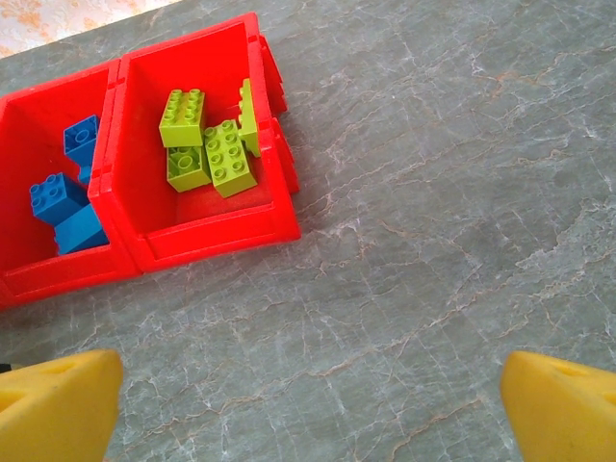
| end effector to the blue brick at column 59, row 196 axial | 0.222m |
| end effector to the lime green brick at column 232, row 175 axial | 0.221m |
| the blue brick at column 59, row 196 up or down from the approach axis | Down |
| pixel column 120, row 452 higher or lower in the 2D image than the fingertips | Lower |
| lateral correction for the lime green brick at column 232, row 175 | Left |
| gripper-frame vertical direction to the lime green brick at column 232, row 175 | Down |
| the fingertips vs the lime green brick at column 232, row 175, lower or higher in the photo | Lower |
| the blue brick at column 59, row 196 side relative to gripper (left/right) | Left |
